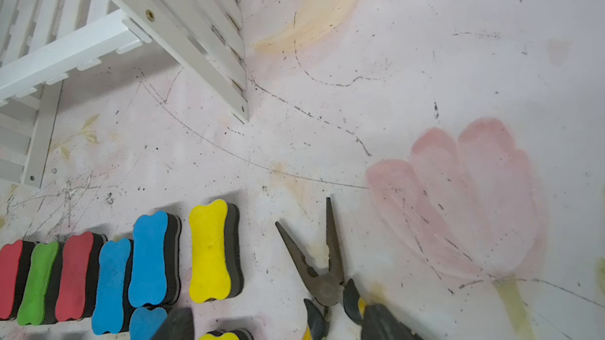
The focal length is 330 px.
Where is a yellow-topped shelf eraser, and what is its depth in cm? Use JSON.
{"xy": [215, 220], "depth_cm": 26.7}
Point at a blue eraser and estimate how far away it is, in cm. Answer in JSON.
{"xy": [152, 287], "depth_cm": 27.0}
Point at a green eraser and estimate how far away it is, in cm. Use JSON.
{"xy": [41, 292], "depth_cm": 31.6}
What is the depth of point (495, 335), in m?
0.191
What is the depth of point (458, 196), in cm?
22.4
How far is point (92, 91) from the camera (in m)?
0.431
